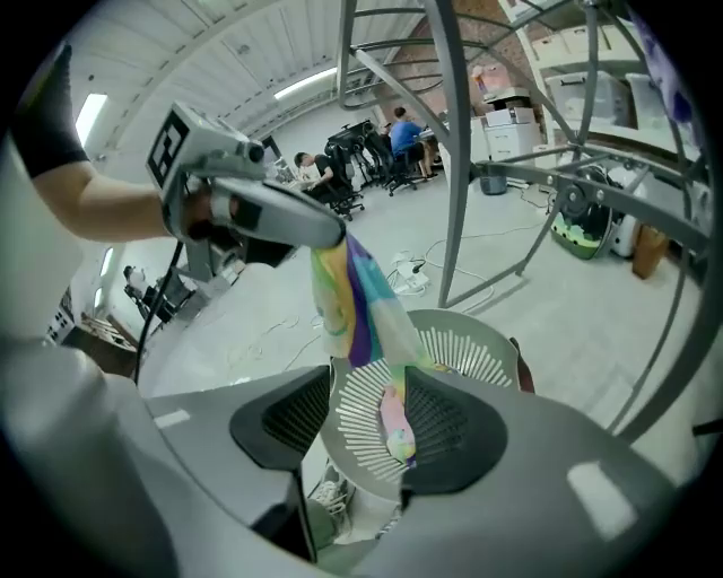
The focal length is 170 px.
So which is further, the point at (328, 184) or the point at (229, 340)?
The point at (328, 184)

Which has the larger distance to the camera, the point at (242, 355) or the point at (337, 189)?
The point at (337, 189)

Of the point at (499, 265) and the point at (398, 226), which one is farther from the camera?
The point at (398, 226)

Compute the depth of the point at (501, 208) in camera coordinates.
Approximately 1.06 m

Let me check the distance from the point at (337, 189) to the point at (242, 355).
Approximately 2.20 m

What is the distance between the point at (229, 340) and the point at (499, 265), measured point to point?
Approximately 2.04 m

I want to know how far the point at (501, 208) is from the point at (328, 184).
Approximately 1.96 m

